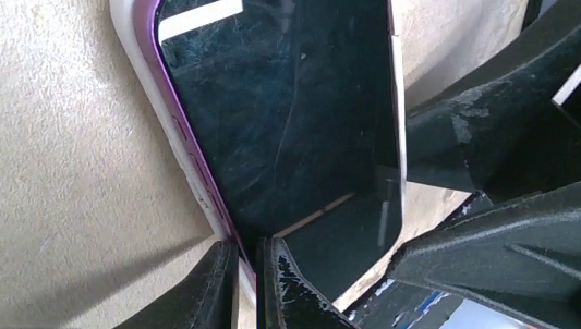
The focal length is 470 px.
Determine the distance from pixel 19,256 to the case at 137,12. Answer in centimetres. 6.5 cm
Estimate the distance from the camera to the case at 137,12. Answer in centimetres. 9.7 cm
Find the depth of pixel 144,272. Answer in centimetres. 14.1 cm
